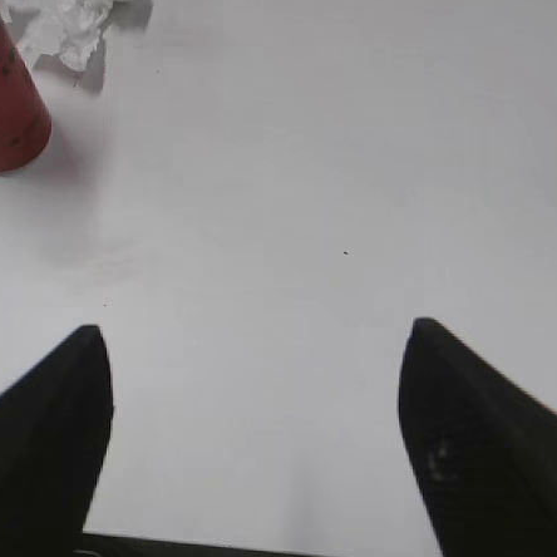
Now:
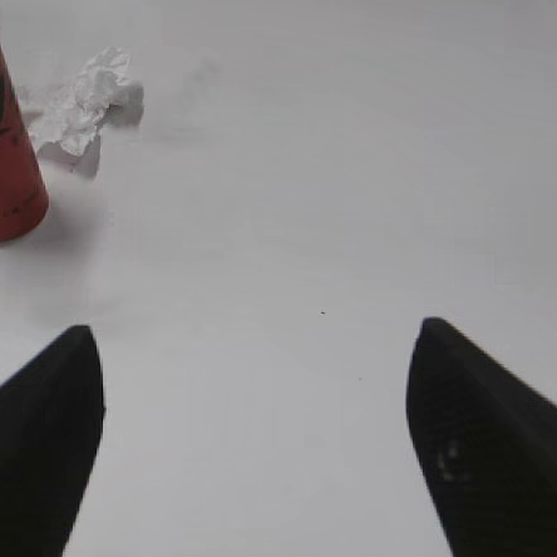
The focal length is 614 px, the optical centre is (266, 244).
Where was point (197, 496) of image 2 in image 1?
[214, 444]
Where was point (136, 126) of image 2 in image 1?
[144, 27]
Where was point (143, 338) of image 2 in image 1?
[158, 279]
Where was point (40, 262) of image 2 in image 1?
[48, 195]
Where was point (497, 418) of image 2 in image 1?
on the gripper
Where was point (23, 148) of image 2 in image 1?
[15, 76]
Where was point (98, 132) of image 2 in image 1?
[102, 36]
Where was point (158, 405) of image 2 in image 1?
[174, 352]
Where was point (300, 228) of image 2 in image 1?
[325, 154]
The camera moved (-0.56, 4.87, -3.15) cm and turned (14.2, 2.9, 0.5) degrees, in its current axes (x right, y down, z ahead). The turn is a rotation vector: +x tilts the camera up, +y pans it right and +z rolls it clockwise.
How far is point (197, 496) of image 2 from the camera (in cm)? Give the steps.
Match in image 1: (214, 444)
Lens distortion: small
With the camera's turn undone = (214, 444) rotated by (-14.2, -2.9, -0.5) degrees = (177, 634)
Disparity in y = 634 - 496 = 138 px
Pixels from centre = 634 - 244 = 390 px
Depth = (focal length · move down - pixels from centre · move ahead) / disparity = (614 · 4.87 - 390 · (-3.15)) / 138 = (2990.18 - (-1228.5)) / 138 = 4218.68 / 138 = 30.6 cm
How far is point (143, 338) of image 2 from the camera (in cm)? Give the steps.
Match in image 1: (158, 279)
Lens distortion: small
With the camera's turn undone = (158, 279) rotated by (-14.2, -2.9, -0.5) degrees = (121, 440)
Disparity in y = 440 - 338 = 102 px
Pixels from centre = 440 - 244 = 196 px
Depth = (focal length · move down - pixels from centre · move ahead) / disparity = (614 · 4.87 - 196 · (-3.15)) / 102 = (2990.18 - (-617.4)) / 102 = 3607.58 / 102 = 35.4 cm
